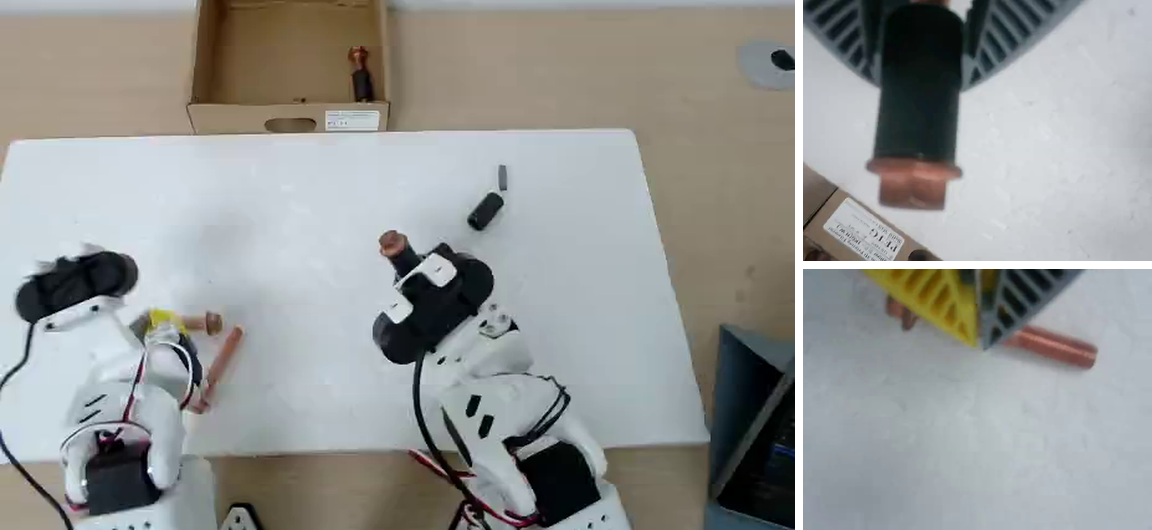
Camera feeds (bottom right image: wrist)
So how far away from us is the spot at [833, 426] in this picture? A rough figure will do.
7 inches
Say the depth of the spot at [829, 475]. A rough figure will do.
7 inches
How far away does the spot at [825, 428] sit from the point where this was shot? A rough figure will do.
7 inches
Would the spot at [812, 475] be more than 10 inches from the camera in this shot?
nope
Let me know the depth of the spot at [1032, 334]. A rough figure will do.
6 inches
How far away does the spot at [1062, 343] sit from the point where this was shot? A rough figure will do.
6 inches
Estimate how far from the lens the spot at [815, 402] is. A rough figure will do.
7 inches
